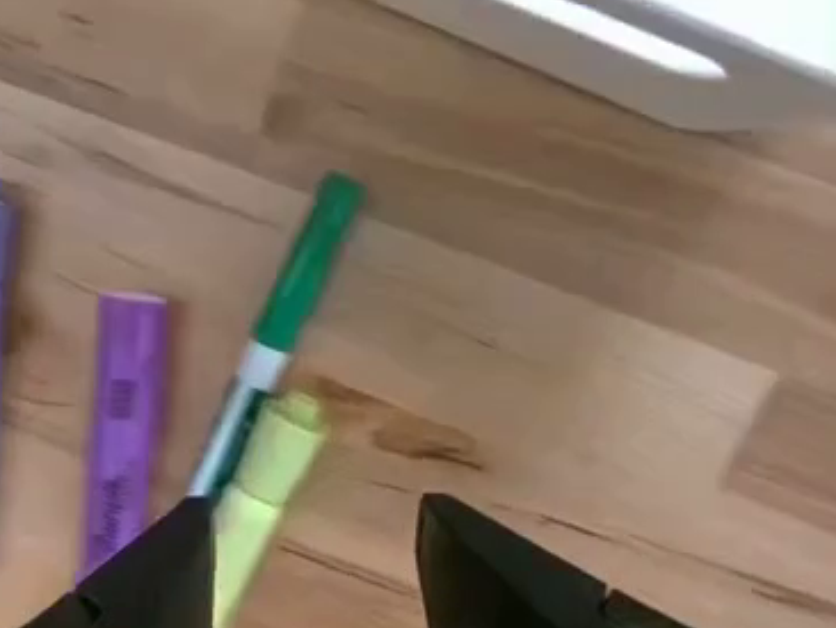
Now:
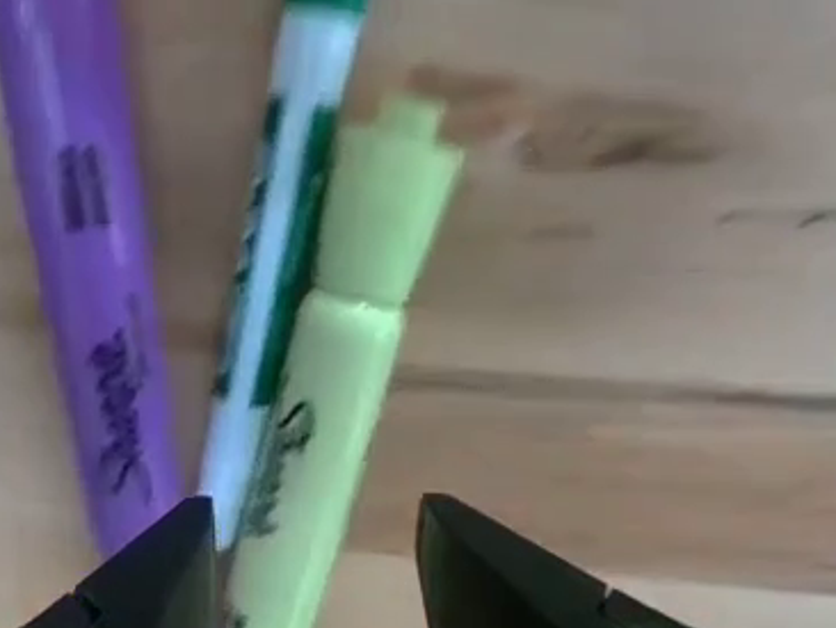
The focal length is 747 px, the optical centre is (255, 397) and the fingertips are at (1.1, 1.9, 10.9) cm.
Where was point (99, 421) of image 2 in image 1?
[99, 519]
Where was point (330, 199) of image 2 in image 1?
[250, 437]
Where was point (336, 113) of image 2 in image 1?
[266, 393]
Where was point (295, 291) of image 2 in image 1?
[223, 479]
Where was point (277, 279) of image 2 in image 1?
[215, 469]
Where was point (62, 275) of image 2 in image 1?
[103, 437]
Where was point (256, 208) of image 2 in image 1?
[213, 431]
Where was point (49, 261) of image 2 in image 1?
[98, 428]
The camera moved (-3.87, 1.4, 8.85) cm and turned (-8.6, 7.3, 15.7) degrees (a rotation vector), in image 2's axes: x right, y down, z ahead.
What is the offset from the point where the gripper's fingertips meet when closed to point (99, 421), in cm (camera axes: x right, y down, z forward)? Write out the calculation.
In image 1: (99, 519)
Lens distortion: small
With the camera's turn undone = (99, 519) rotated by (8.6, -7.3, -15.7) degrees = (26, 460)
Disparity in x = 26 - 99 = -73 px
Pixels from centre = 26 - 255 = -229 px
Depth = (focal length * move right - pixels from centre * move ahead) / disparity = (747 * (-3.87) - (-229) * 8.85) / (-73) = (-2890.89 - (-2026.65)) / (-73) = -864.24 / (-73) = 11.8 cm
Right of the camera = (x - centre x) * depth / focal length = (99 - 255) * 11.8 / 747 = -2.5 cm
Down from the camera = (y - centre y) * depth / focal length = (421 - 397) * 11.8 / 747 = 0.4 cm
Offset = (right, down, depth) - fingertips = (-2.5, 0.4, 11.8) - (1.1, 1.9, 10.9) = (-3.6, -1.5, 0.9) cm
If I closed now, would that point be between the fingertips? maybe
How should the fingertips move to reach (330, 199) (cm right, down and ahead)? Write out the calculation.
In image 1: (250, 437)
Lens distortion: small
With the camera's turn undone = (250, 437) rotated by (8.6, -7.3, -15.7) degrees = (151, 339)
Disparity in x = 151 - 330 = -179 px
Pixels from centre = 151 - 255 = -104 px
Depth = (focal length * move right - pixels from centre * move ahead) / disparity = (747 * (-3.87) - (-104) * 8.85) / (-179) = (-2890.89 - (-920.4)) / (-179) = -1970.49 / (-179) = 11.0 cm
Right of the camera = (x - centre x) * depth / focal length = (330 - 255) * 11.0 / 747 = 1.1 cm
Down from the camera = (y - centre y) * depth / focal length = (199 - 397) * 11.0 / 747 = -2.9 cm
Offset = (right, down, depth) - fingertips = (1.1, -2.9, 11.0) - (1.1, 1.9, 10.9) = (0.0, -4.8, 0.1) cm
If I closed now, would that point be between the fingertips? no
